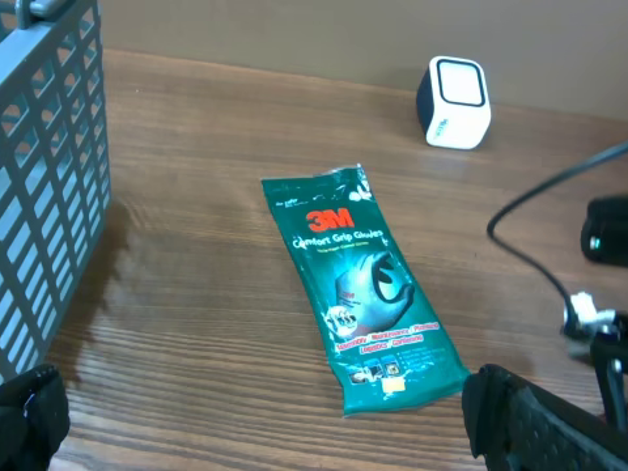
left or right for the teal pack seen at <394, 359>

right

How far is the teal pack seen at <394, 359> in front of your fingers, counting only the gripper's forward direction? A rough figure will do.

around 0.23 m

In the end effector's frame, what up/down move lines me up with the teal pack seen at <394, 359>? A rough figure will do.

down by 0.20 m

